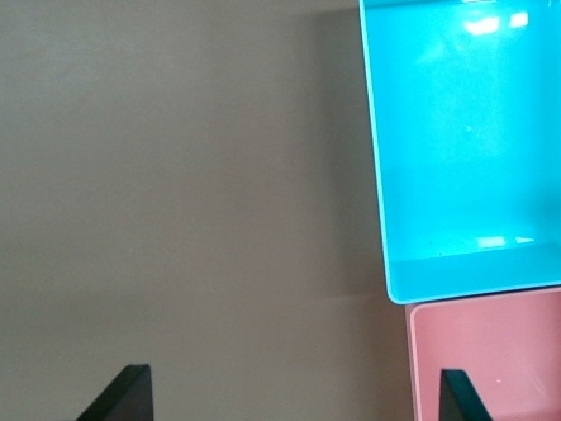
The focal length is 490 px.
[INFO] the spot at column 317, row 351 or the spot at column 375, row 22 nearer camera: the spot at column 375, row 22
[INFO] distance from the spot at column 351, row 362 to the spot at column 360, row 128: 29.2 centimetres
[INFO] the spot at column 190, row 393 compared to the spot at column 360, row 128, nearer: the spot at column 360, row 128
[INFO] the spot at column 232, row 112 ↔ the spot at column 317, row 351 distance: 31.1 centimetres
[INFO] est. distance the spot at column 378, row 297 to the spot at column 190, row 393: 27.0 centimetres
[INFO] camera-to-spot at column 378, row 297 distance: 59.8 centimetres
[INFO] the spot at column 232, row 112 distance from viewpoint: 56.6 centimetres
